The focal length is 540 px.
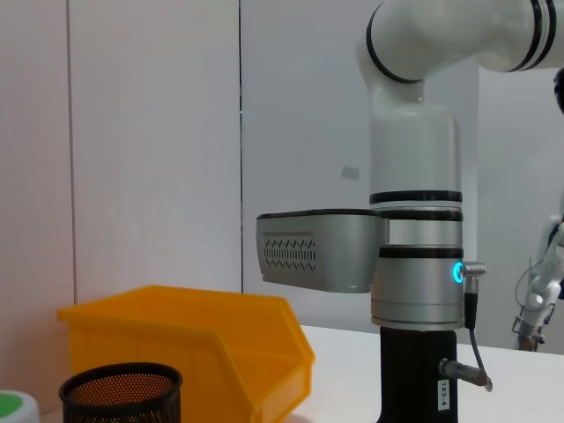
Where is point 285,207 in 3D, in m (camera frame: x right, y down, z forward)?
(0.016, -0.012, 0.943)

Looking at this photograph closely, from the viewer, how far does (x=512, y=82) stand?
2.354 meters

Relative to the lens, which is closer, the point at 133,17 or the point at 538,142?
the point at 133,17

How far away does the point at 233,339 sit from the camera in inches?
23.13

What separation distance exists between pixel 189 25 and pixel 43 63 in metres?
0.294

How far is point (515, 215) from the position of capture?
7.778 ft

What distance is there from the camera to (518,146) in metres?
2.364

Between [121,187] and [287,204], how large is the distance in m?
0.347

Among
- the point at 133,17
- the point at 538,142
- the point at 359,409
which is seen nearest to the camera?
the point at 359,409

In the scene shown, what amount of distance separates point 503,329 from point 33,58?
2.347 metres

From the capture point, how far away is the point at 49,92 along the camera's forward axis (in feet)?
1.853

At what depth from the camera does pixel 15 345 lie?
53.2 cm

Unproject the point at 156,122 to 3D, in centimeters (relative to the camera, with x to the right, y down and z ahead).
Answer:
(-16.2, -12.5, 73.1)

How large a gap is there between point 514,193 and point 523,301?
665mm

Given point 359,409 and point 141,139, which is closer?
point 359,409

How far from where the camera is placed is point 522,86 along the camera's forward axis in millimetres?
2347

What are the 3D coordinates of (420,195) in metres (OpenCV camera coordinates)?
(0.099, -0.013, 0.368)

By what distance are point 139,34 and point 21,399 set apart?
0.613 m

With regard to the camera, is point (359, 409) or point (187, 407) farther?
point (359, 409)

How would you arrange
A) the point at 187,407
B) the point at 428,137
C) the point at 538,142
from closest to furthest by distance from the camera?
the point at 428,137 → the point at 187,407 → the point at 538,142

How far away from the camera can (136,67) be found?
69.1cm

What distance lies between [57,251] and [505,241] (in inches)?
86.54

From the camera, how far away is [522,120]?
235.6 cm
